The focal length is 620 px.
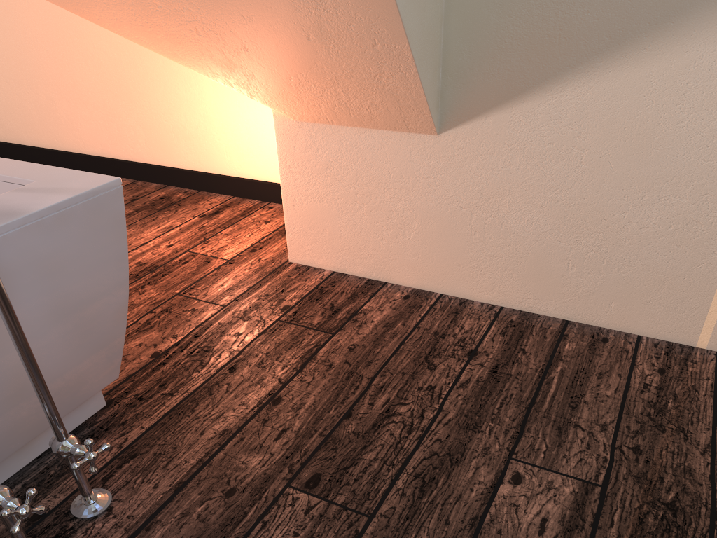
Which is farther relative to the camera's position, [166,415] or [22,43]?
[22,43]

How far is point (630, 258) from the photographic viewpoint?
178cm

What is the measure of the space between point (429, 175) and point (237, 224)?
111 centimetres

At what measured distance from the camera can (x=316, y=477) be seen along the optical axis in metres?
1.44

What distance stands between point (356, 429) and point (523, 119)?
0.96m

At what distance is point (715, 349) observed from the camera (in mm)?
1809

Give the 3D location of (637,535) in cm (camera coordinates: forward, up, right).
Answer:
(128, -50, 58)

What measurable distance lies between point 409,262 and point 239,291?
0.61 meters

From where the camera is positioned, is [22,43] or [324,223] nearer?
[324,223]

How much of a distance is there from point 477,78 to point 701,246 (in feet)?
2.49

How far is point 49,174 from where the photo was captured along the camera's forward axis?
4.24 ft

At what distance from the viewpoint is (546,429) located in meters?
1.55

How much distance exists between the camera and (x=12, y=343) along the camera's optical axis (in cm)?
119

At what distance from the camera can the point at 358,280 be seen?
2.25 metres

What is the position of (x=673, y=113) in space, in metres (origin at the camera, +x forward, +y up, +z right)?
(1.54, 0.45, 0.78)

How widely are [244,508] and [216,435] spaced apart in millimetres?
251

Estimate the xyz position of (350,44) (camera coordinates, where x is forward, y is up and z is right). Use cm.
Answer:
(161, 65, -2)

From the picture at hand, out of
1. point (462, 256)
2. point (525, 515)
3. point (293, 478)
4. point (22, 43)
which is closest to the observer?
point (525, 515)

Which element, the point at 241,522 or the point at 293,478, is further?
the point at 293,478

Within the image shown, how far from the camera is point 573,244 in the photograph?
1835 millimetres

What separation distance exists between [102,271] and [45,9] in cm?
239

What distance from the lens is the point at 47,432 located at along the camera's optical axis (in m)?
1.49

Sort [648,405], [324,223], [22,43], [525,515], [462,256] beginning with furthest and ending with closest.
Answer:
1. [22,43]
2. [324,223]
3. [462,256]
4. [648,405]
5. [525,515]
